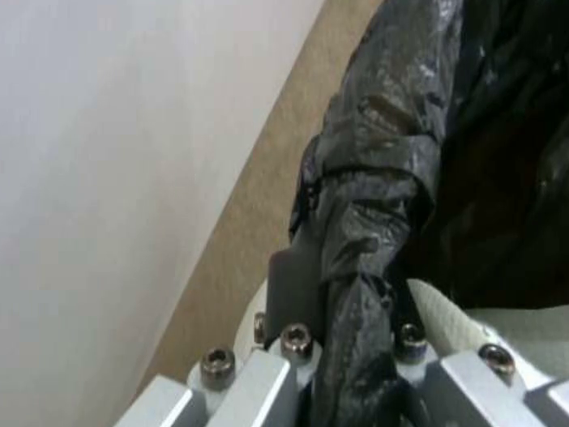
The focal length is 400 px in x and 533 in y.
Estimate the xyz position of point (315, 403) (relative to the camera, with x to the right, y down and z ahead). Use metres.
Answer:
(0.007, 0.033, 0.090)

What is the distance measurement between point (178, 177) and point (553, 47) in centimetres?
30.2

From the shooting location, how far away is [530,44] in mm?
150

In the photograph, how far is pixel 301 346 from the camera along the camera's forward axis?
0.320ft

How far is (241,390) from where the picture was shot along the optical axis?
82mm

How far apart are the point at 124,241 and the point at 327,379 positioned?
10.30 inches

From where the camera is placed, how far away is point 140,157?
0.978ft

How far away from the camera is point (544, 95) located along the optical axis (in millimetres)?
162

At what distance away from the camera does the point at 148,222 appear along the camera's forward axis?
1.130 ft

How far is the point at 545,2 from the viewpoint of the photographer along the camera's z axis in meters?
0.14

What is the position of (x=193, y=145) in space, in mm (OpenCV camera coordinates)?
(-87, -49, 385)

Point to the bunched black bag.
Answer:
[381,155]

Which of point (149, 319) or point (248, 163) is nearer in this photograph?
point (149, 319)

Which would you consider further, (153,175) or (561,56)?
(153,175)

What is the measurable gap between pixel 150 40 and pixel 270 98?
403mm

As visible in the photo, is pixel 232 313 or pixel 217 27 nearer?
pixel 217 27

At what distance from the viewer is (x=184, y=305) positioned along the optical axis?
1.677 ft

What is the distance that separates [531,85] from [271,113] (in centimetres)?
56.1
